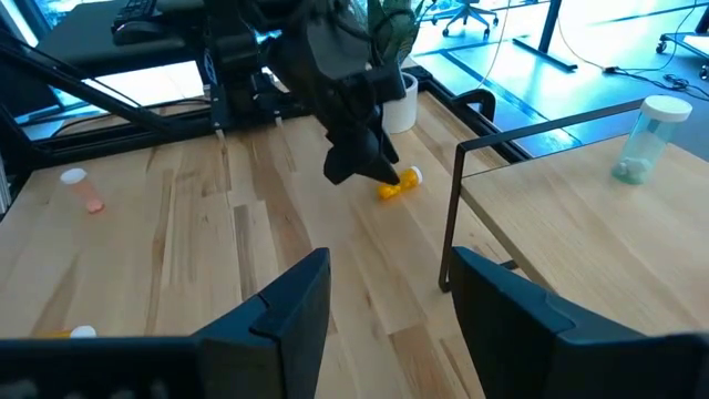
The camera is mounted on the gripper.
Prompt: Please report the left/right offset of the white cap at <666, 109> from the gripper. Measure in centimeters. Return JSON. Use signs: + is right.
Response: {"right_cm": 19.2}

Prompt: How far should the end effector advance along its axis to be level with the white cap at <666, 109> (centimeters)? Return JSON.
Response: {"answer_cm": 14.8}

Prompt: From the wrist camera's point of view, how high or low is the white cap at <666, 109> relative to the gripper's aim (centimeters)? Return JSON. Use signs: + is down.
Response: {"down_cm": -2.9}

